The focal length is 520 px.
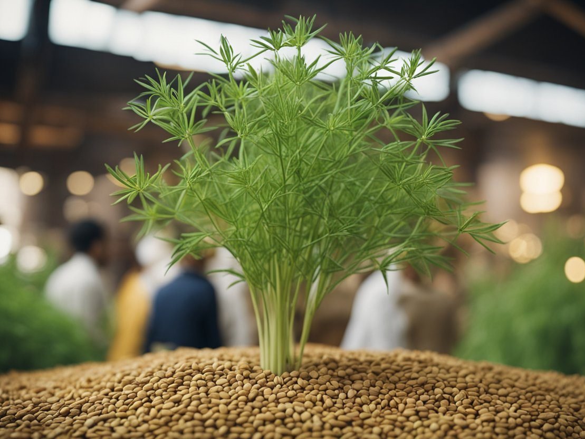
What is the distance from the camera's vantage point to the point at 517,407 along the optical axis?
103cm

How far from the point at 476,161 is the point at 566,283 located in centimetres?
563

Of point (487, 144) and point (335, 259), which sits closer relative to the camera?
point (335, 259)

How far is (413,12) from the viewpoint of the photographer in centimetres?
542

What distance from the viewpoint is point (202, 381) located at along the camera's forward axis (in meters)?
1.04

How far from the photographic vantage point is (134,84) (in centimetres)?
442

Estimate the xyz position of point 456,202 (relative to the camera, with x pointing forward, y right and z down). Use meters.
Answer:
(1.18, 0.37, -0.04)

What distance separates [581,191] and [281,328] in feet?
25.4

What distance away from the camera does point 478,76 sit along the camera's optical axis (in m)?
6.47

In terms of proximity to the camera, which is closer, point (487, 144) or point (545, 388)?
point (545, 388)

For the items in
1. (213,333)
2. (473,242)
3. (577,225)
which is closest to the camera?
(213,333)

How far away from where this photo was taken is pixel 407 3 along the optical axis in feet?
17.8

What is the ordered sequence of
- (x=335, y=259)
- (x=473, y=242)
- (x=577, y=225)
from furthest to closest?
1. (x=473, y=242)
2. (x=577, y=225)
3. (x=335, y=259)

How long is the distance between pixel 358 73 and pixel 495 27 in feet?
12.5

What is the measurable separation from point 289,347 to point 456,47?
433 centimetres

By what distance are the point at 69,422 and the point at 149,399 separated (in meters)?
0.14

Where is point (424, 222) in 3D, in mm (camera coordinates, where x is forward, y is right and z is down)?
(1199, 302, 8)

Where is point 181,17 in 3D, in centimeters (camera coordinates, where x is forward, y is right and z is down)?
(438, -94, -170)

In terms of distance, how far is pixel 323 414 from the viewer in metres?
0.94

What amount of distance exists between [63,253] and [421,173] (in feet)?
17.4

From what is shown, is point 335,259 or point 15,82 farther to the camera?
point 15,82

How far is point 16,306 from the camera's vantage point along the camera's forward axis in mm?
1679

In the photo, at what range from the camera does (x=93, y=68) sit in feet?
15.0
